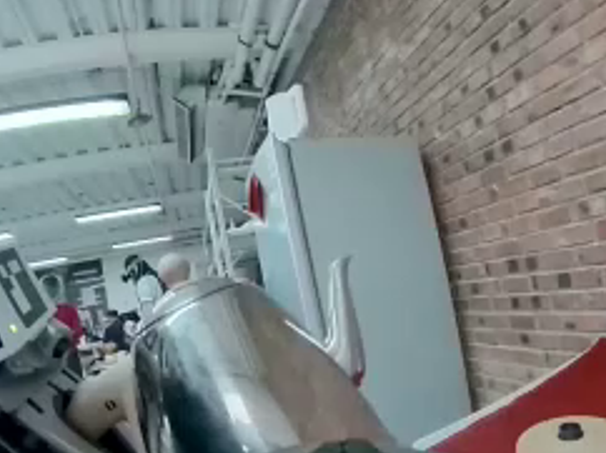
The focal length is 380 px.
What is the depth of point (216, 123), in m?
3.055
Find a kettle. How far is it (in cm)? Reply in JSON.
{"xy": [229, 381], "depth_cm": 19.2}
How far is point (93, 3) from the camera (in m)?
1.806
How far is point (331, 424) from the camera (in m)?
0.195
